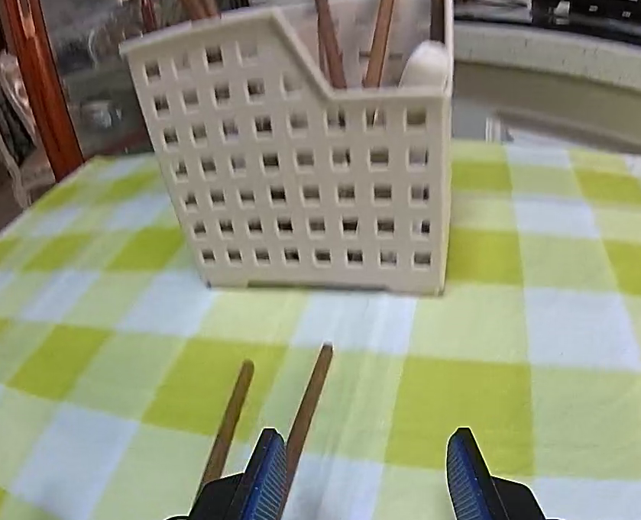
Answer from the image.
What distance separates point (320, 216) from the camera? Answer in a sentence.
=> The distance from the camera to point (320, 216) comes out to 23 centimeters.
Say how far point (272, 199) is from point (4, 349). Answer in a sentence.
=> Measured point to point, point (272, 199) and point (4, 349) are 21 centimeters apart.
Camera distance of point (636, 6)? Answer in a sentence.
=> From where the picture was taken, point (636, 6) is about 48 centimeters away.
What depth would a depth sensor at the camera report for point (631, 1)? Answer in a sentence.
=> In camera coordinates, point (631, 1) has a depth of 49 centimeters.
Point (272, 199) and point (63, 296): how much farther off is the second one? Answer in a sentence.
=> Point (63, 296) is farther from the camera than point (272, 199) by 7 centimeters.
Checking: how far is point (4, 349) from my camera right now? Answer in a sentence.
=> The distance from the camera to point (4, 349) comes out to 27 centimeters.
Give me the depth of point (274, 161). Answer in a sentence.
=> The distance between the lens and point (274, 161) is 22 centimeters.
